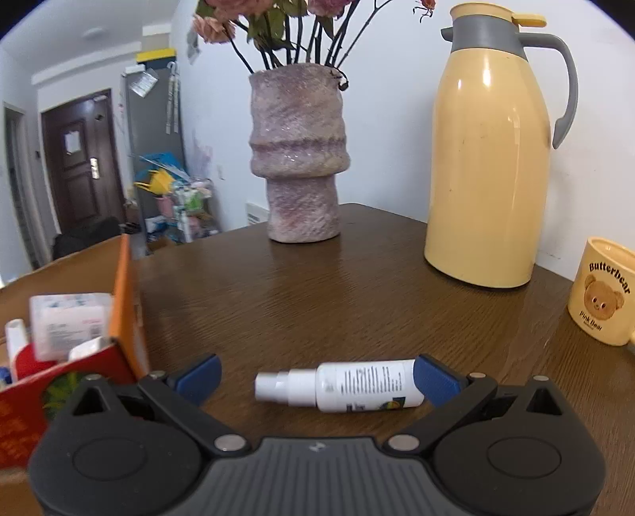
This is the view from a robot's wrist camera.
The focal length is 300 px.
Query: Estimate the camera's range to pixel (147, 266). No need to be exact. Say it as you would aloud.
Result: Thirty-seven centimetres
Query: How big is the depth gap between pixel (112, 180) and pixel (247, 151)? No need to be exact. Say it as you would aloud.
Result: Two hundred sixteen centimetres
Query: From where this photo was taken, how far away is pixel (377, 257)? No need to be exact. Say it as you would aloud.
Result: Thirty-six centimetres
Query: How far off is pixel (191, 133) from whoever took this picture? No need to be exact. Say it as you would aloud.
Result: Two hundred one centimetres
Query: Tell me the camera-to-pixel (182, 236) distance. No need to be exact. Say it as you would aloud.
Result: One hundred eighty-three centimetres
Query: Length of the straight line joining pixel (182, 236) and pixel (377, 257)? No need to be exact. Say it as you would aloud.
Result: One hundred eighty centimetres
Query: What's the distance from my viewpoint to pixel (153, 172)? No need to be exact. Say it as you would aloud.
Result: Two hundred eight centimetres
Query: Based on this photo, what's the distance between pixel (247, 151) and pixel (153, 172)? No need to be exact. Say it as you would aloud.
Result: One hundred forty-five centimetres
